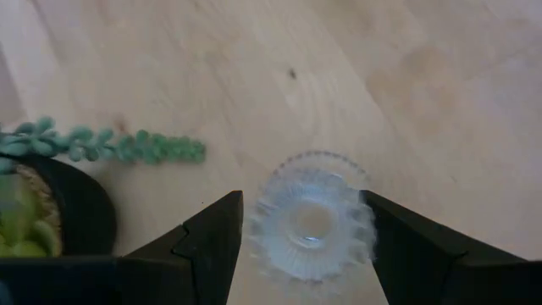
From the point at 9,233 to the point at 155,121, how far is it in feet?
0.35

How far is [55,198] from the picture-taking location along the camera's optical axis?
0.472ft

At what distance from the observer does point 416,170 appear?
0.17 m

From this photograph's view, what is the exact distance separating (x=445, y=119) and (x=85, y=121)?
0.26 metres

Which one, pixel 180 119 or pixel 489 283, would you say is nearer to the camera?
pixel 489 283

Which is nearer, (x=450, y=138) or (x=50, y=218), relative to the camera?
(x=50, y=218)

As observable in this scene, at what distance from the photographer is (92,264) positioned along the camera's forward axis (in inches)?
1.37

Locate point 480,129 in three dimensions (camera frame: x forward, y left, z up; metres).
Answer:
(0.161, -0.124, 0.014)

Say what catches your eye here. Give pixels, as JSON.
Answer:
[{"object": "small clear glass vase", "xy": [312, 224]}]

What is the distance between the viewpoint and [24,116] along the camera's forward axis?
23.4 centimetres

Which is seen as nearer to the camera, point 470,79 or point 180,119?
point 470,79

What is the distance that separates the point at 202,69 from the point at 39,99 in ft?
0.50

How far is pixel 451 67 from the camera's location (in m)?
0.17

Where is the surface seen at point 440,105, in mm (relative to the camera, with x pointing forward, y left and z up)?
(167, -103, 29)

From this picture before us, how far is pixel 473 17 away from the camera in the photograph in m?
0.17

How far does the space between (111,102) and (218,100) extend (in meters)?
0.09

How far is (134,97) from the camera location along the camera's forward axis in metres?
0.21

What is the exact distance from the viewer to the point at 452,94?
16.6 cm
